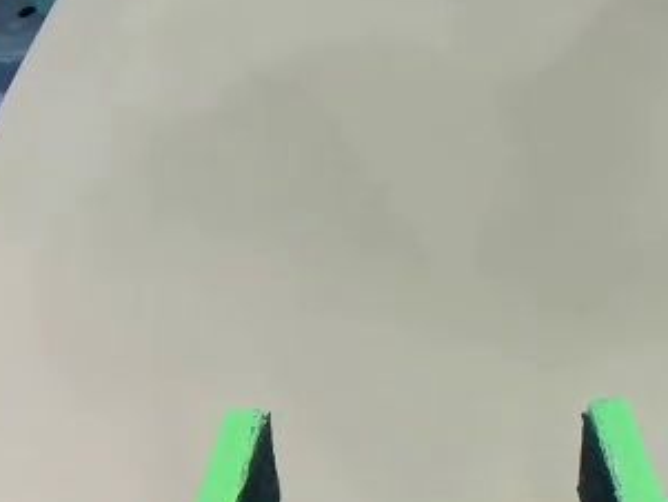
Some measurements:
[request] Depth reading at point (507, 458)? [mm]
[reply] 387 mm
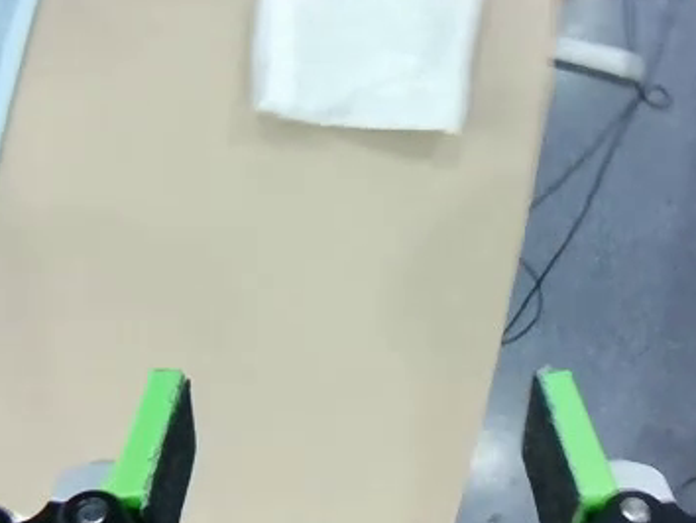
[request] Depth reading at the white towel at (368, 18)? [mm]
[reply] 543 mm
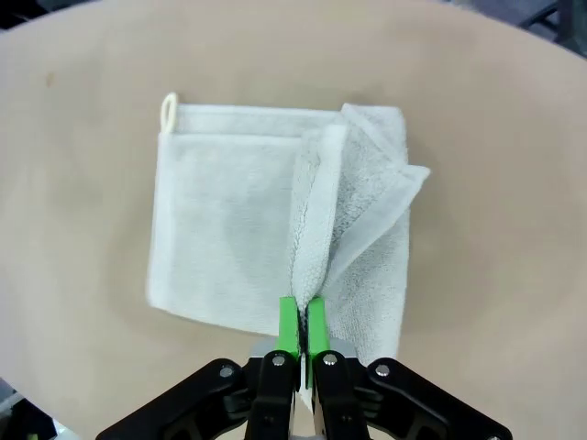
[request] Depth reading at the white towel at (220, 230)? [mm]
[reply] 278 mm
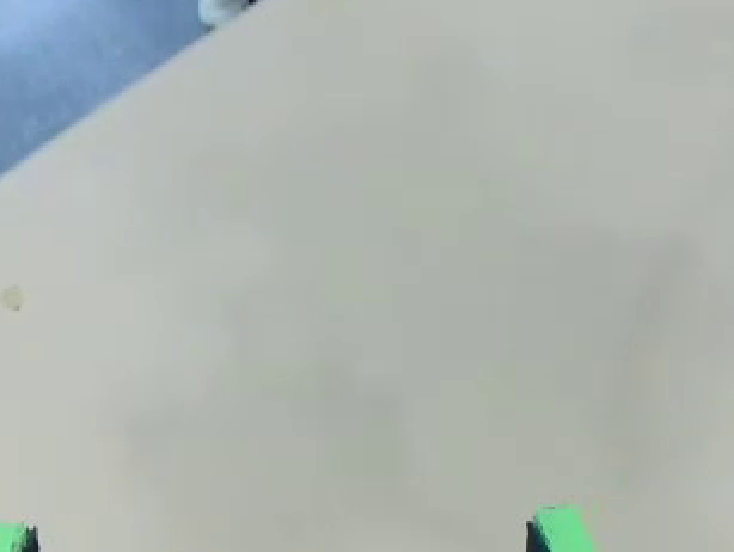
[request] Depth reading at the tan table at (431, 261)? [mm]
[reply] 571 mm
